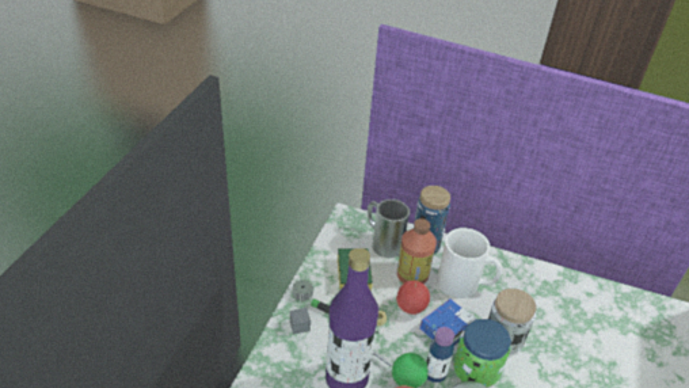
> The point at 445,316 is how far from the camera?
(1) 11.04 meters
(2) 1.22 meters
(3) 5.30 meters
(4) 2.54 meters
2
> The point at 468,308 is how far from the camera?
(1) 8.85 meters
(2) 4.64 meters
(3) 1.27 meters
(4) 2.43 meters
3
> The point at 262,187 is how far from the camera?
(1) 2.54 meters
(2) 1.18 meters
1
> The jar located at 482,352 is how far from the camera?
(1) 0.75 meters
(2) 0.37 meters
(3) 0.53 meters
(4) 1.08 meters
4
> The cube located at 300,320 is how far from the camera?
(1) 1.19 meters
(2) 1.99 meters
1
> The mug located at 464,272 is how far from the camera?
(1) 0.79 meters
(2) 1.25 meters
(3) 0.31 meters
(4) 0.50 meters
2
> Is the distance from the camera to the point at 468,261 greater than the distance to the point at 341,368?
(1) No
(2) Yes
2
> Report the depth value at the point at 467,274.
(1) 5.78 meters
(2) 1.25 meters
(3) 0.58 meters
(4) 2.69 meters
2
